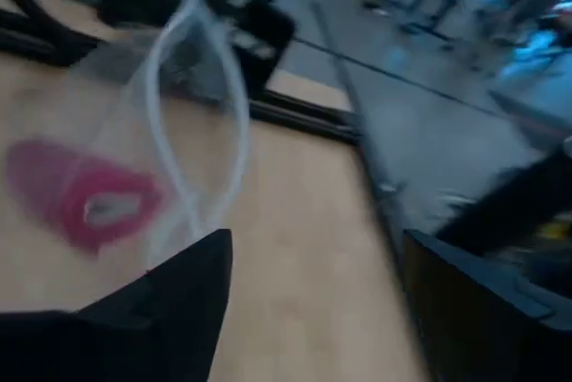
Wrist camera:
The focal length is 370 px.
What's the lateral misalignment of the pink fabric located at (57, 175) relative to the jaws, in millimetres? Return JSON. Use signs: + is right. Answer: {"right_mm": -270}
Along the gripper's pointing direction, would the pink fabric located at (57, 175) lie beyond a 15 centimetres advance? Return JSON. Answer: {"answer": true}
